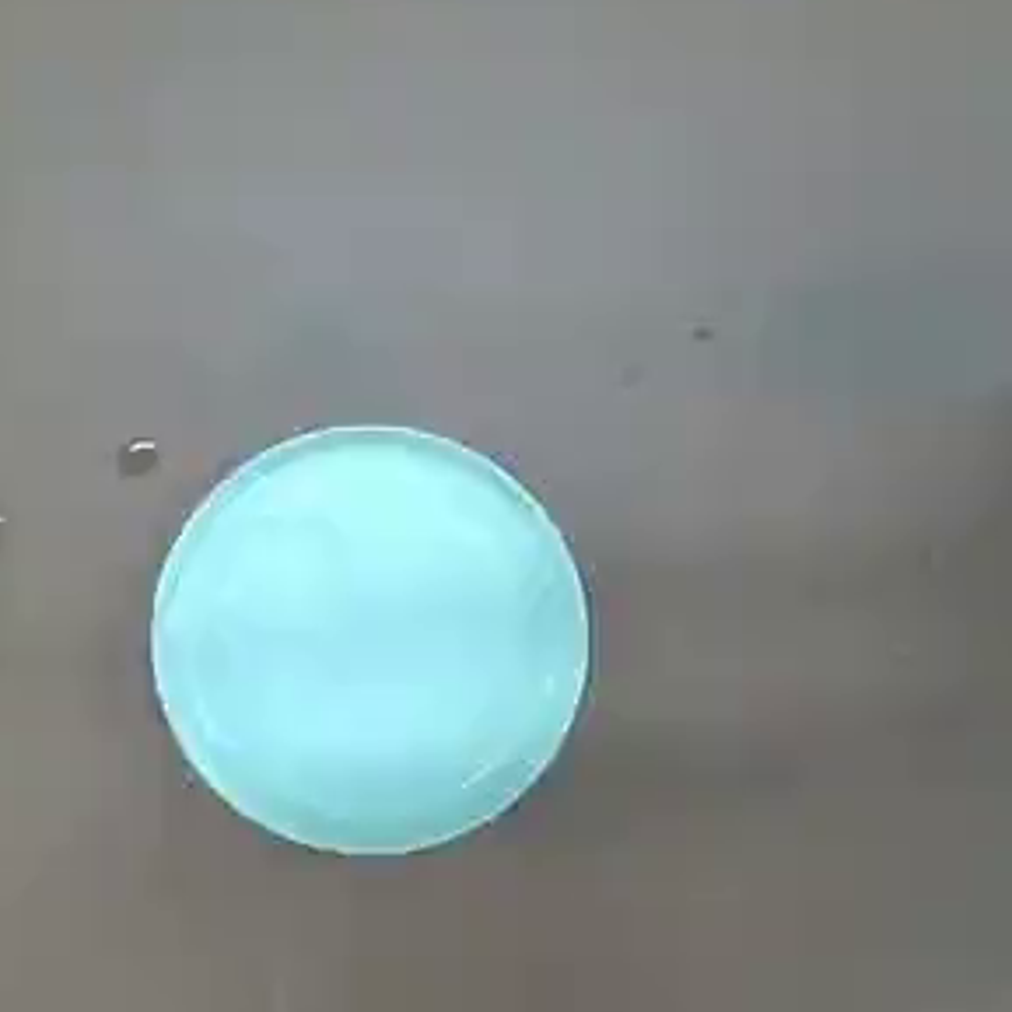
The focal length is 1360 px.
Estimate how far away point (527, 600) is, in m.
0.58
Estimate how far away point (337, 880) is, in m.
0.61
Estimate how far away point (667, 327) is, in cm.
55.9
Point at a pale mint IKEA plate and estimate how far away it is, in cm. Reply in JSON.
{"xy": [369, 642], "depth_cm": 58.8}
